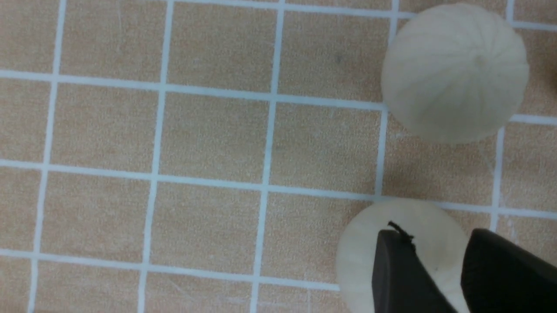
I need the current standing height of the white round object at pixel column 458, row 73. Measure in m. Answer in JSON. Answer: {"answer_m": 0.038}
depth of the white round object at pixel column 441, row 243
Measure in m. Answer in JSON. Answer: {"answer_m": 0.133}
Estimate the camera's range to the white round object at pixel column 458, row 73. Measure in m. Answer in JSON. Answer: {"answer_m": 0.130}
